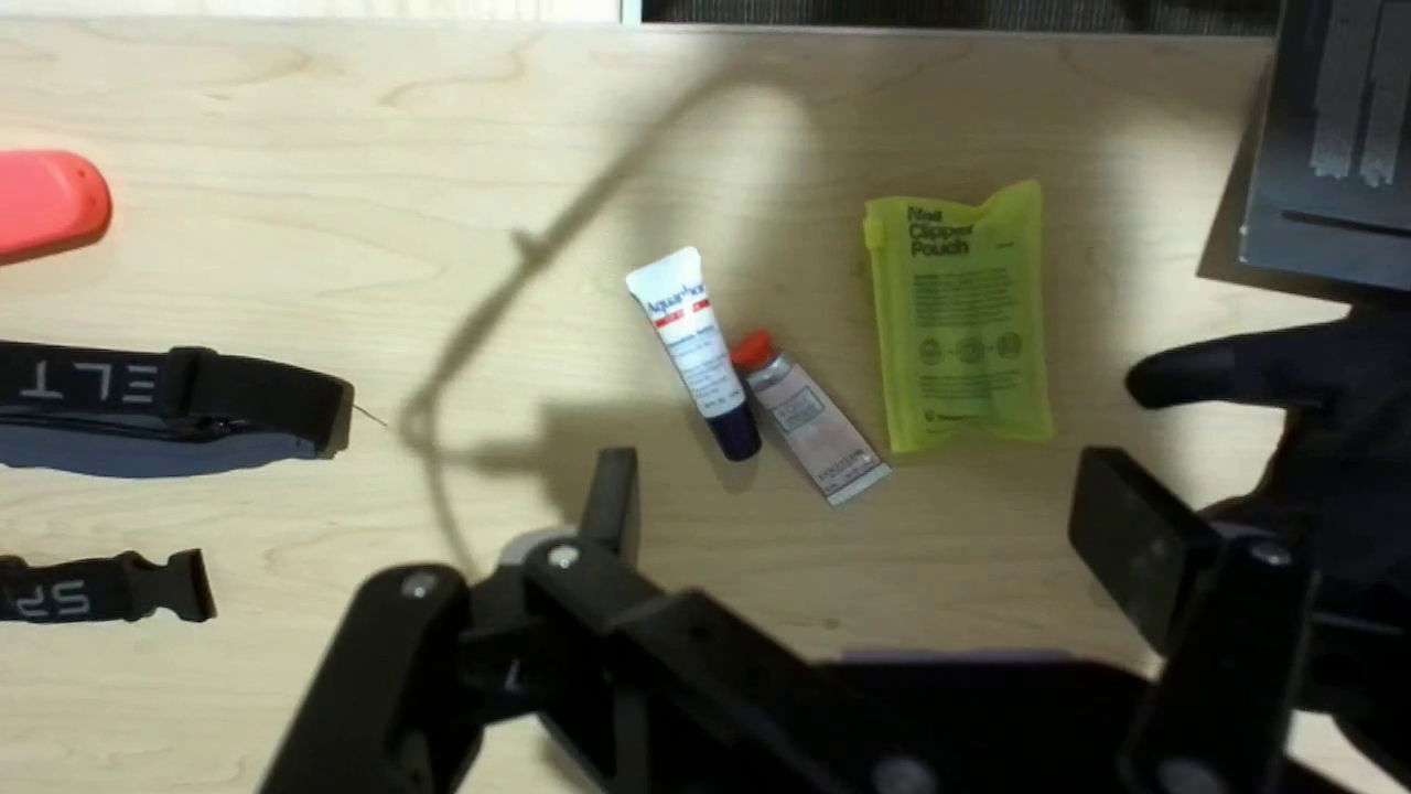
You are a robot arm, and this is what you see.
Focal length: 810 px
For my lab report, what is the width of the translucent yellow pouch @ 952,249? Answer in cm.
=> ~5.8 cm.
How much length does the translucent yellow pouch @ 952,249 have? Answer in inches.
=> ~3.2 in.
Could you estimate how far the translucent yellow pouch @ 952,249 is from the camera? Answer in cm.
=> ~28.5 cm.
